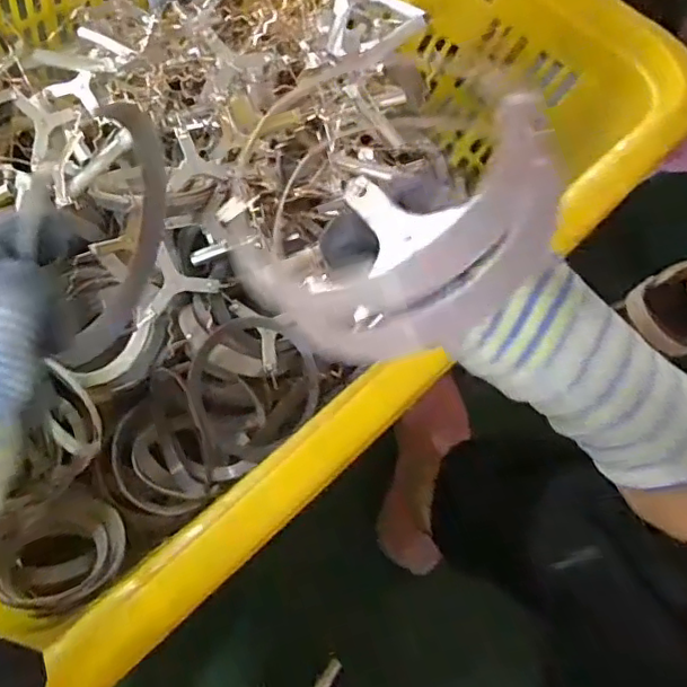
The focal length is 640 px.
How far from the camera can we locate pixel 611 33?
26.49 inches

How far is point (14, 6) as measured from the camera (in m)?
0.583

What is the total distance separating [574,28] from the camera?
689 millimetres

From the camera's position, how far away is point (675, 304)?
987mm

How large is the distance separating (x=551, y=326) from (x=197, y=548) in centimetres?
23.3

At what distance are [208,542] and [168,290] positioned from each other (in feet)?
0.818

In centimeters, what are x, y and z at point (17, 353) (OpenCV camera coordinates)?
(-11.0, 0.4, 20.2)

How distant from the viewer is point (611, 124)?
2.349 ft

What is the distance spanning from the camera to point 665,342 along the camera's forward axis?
94.8cm

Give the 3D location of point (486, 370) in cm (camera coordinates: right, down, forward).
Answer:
(5.2, 0.7, 28.1)

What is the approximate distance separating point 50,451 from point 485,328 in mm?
511

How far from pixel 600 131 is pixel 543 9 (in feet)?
0.473

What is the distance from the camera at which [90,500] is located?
638 mm

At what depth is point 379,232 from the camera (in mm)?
279

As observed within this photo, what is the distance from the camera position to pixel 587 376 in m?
0.281

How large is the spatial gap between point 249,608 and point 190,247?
41.5cm

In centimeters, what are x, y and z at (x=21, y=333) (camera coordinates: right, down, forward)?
(-11.0, -0.2, 20.4)

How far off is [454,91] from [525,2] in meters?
0.154
